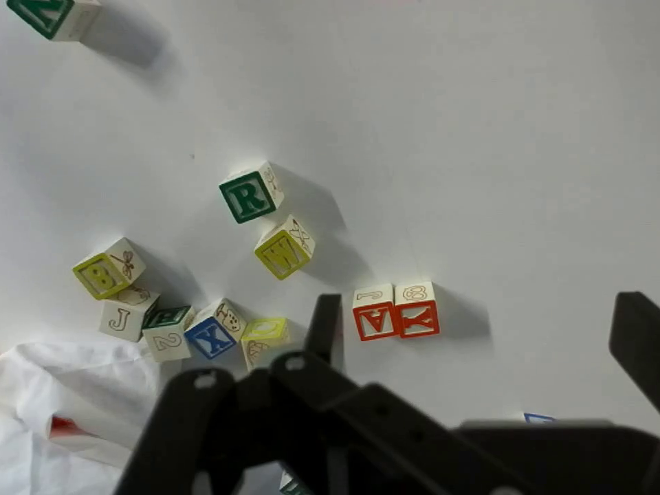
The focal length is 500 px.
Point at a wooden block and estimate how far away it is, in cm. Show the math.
Location: (108, 272)
Endpoints: (100, 253), (122, 289)
Apparent size = √((122 − 100)² + (289 − 253)²) = 42 px
Real size ≈ 3.0 cm
Distance = focal length × real size ÷ apparent size = 500 × 3.0 ÷ 42 = 35.7 cm
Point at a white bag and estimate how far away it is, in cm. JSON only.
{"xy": [89, 383], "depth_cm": 39.1}
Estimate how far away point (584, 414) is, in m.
0.46
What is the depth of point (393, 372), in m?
0.44
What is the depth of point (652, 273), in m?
0.40
